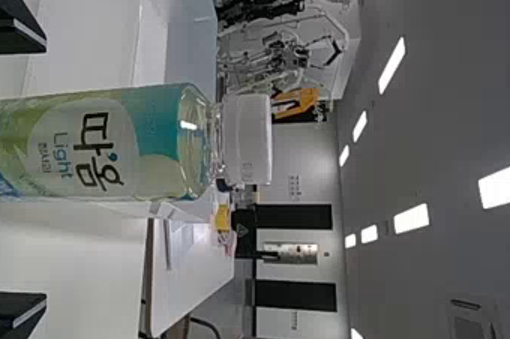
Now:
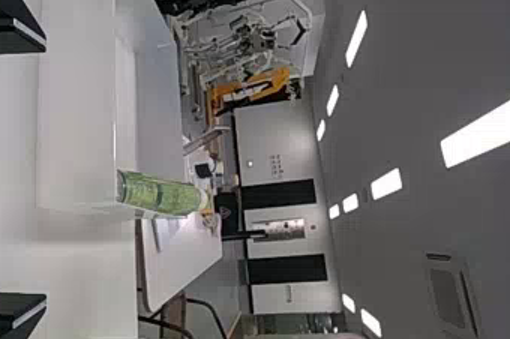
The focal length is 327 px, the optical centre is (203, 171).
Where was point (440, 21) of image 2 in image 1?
[488, 53]
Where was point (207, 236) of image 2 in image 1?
[221, 254]
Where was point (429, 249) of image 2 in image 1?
[455, 295]
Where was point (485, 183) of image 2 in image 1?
out of view
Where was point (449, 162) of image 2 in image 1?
[486, 203]
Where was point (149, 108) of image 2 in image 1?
hidden
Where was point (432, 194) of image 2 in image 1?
[463, 235]
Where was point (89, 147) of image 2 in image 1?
hidden
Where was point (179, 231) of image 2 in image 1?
[192, 247]
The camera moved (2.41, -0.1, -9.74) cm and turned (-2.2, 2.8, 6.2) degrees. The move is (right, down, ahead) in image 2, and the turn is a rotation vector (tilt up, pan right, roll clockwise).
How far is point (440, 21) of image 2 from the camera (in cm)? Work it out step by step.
Match in image 1: (488, 53)
Lens distortion: small
Corrected for the turn = (488, 53) rotated by (2.2, -2.8, -6.2) degrees = (451, 15)
Disparity in x = 451 − 440 = 11 px
Pixels from centre = 451 − 203 = 248 px
Depth = (focal length × move right − pixels from centre × move ahead) ÷ disparity = (327 × 2.41 − 248 × (-9.74)) ÷ 11 = (788.07 − (-2415.52)) ÷ 11 = 3203.59 ÷ 11 = 291.2 cm
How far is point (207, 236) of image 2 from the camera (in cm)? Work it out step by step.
Match in image 1: (221, 254)
Lens distortion: small
Corrected for the turn = (221, 254) rotated by (2.2, -2.8, -6.2) degrees = (213, 239)
Disparity in x = 213 − 207 = 6 px, too small to triangulate
Depth by eye ≈ 160.6 cm
